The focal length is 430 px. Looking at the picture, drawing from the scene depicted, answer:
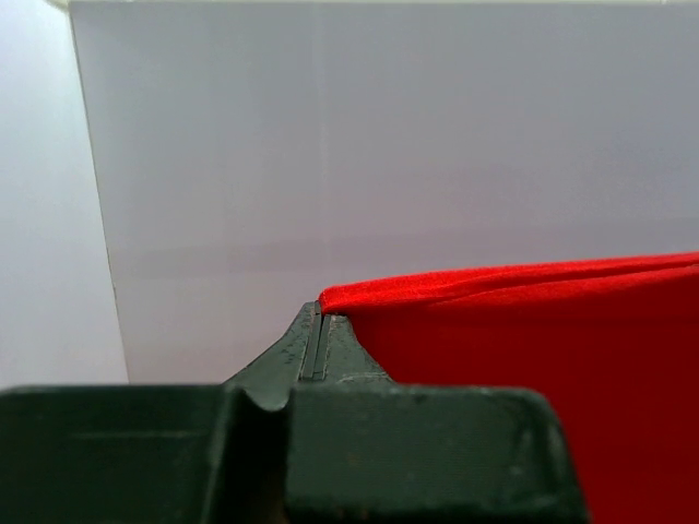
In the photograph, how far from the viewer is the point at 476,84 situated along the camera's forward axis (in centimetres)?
75.1

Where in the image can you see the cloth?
(524, 329)

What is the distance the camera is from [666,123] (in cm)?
80.1

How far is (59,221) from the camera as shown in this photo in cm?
59.6

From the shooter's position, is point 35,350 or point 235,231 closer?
point 35,350

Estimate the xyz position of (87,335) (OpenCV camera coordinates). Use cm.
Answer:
(-38.7, 10.6, 64.9)

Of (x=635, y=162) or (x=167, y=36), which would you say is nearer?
(x=167, y=36)

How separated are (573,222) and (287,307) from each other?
573 millimetres

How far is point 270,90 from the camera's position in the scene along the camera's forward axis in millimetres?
715

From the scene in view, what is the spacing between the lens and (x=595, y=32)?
29.75 inches

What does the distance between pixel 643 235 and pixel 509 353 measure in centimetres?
88.9

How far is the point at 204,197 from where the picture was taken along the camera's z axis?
73.8cm

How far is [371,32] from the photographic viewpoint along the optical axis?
2.349ft

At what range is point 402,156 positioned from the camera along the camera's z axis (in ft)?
2.502

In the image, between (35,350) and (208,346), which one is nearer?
(35,350)

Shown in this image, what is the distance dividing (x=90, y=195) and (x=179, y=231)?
0.147 meters

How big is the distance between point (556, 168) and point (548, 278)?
0.756 meters

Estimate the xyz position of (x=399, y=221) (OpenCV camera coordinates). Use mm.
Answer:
(106, -82, 786)
